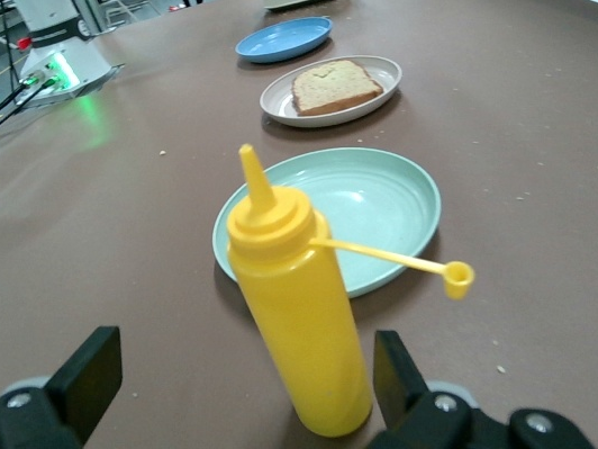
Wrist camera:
What direction, left or right, puts the gripper in line with the yellow squeeze bottle @ (289, 279)?
(A) right
(B) left
-> (A)
The mint green plate @ (379, 200): how far in front of the fingers, along the direction the hand points?
(A) 485 mm
(B) 118 mm
(C) 239 mm
(D) 58 mm
-> (C)
If I want the fingers aimed exactly at the mint green plate @ (379, 200), how do I shift them without going forward?
(A) left by 104 mm / up by 14 mm
(B) right by 104 mm / up by 14 mm
-> (B)
